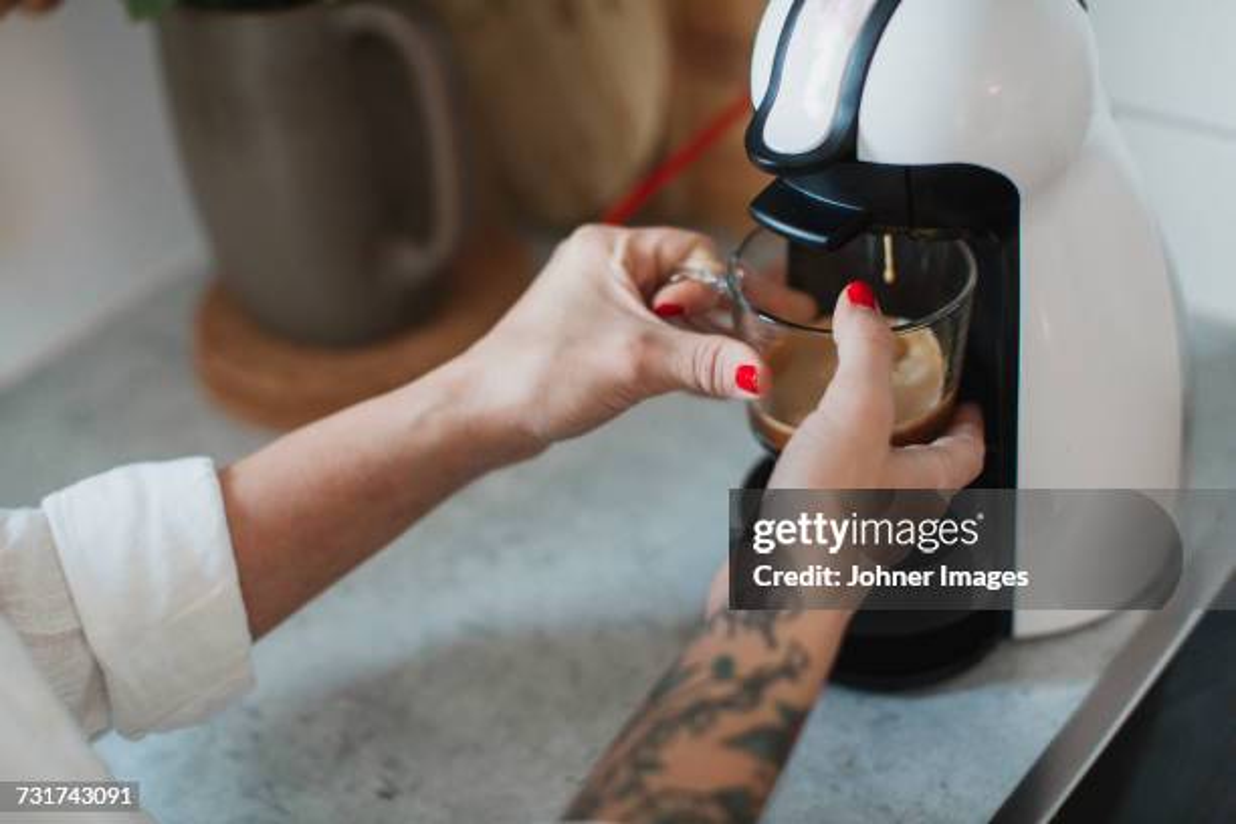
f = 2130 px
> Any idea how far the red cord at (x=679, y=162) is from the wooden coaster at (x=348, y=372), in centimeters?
19.5 cm
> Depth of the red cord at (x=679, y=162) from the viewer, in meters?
1.059 m
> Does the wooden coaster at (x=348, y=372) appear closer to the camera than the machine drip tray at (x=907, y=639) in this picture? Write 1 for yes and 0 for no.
0
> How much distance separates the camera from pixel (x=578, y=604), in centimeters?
86.8 cm
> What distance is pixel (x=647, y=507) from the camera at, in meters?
0.918 m
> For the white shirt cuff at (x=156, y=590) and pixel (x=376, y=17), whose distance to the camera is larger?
pixel (x=376, y=17)
